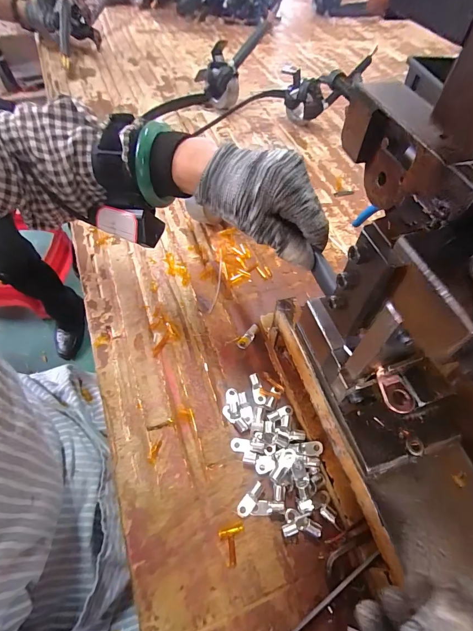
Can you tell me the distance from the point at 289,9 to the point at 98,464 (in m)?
1.57

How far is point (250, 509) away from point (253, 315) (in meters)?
0.21

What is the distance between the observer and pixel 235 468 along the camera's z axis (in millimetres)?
295

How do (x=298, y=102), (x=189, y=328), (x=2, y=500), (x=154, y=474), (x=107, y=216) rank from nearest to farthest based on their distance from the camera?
(x=2, y=500) → (x=154, y=474) → (x=107, y=216) → (x=189, y=328) → (x=298, y=102)

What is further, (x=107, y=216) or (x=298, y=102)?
(x=298, y=102)

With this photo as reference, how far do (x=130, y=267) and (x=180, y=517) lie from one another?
307mm

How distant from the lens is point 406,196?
180 millimetres

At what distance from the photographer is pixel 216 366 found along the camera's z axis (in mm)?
358

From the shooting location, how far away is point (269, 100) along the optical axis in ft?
2.45

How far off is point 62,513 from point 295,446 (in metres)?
0.24

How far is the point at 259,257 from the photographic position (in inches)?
18.52

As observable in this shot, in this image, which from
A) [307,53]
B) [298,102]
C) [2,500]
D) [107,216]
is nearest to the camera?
[2,500]

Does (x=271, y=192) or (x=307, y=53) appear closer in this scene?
(x=271, y=192)

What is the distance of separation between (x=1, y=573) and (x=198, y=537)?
0.13m

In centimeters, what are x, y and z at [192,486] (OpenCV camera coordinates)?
(-4.0, 15.6, 28.4)

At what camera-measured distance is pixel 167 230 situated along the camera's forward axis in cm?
48.8

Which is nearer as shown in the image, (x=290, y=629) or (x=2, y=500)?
(x=2, y=500)

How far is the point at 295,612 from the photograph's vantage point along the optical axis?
230 mm

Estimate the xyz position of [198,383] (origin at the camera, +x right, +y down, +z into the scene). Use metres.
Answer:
(-0.040, 0.075, 0.345)

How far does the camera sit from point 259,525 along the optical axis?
267 mm

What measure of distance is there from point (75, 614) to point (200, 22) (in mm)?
1319

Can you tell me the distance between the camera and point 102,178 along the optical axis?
304 millimetres

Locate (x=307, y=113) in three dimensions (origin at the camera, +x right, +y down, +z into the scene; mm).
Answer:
(142, -392, 659)
